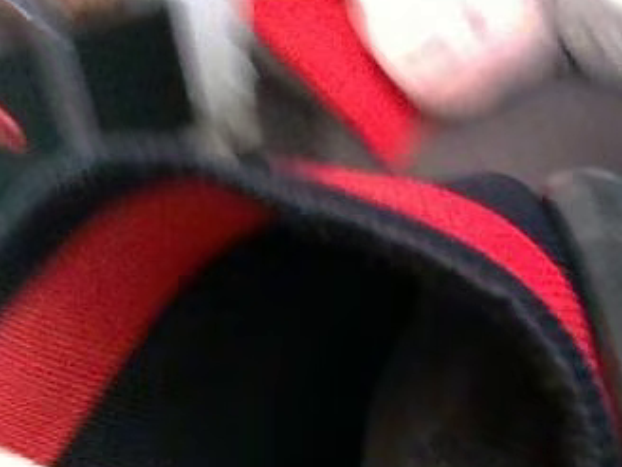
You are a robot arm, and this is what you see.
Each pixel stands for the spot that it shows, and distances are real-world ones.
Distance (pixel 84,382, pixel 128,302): 0.9 cm
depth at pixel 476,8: 116.9 cm
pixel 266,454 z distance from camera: 8.8 cm
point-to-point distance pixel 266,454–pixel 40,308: 3.0 cm
